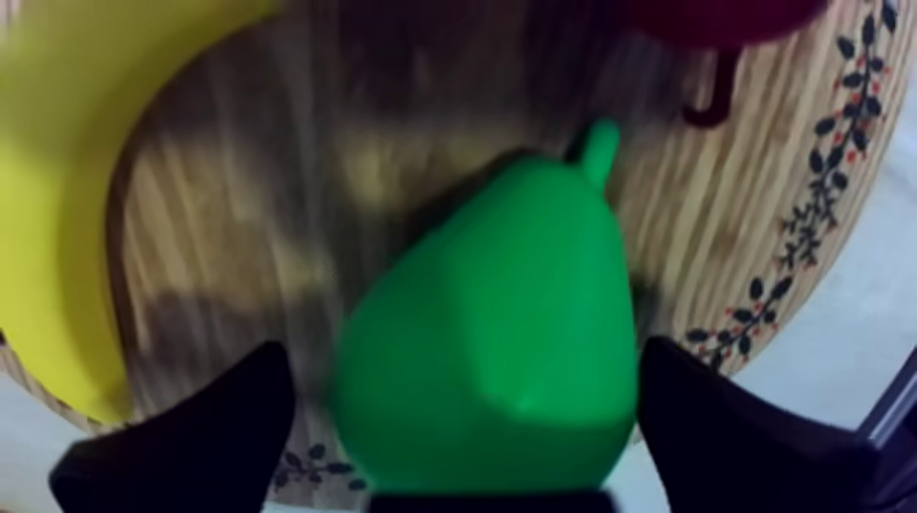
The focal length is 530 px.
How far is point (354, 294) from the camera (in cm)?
14.8
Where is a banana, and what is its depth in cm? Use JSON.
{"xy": [70, 205], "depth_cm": 9.4}
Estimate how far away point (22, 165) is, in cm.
8.4
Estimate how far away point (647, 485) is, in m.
0.21
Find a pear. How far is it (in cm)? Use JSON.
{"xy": [498, 348], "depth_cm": 9.8}
